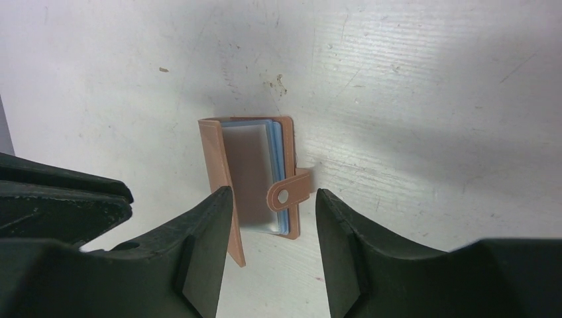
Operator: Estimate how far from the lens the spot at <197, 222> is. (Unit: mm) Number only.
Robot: 94
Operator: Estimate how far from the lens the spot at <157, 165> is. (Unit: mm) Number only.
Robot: 317
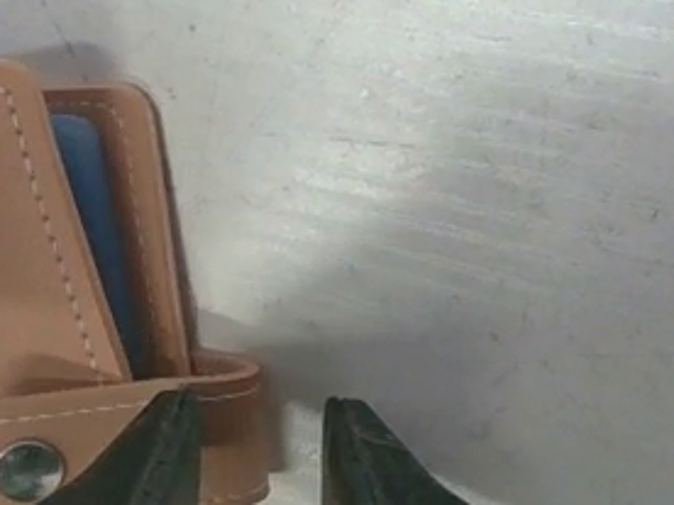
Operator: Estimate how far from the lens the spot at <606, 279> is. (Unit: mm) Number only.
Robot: 131
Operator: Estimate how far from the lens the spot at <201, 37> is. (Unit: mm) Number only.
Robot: 141
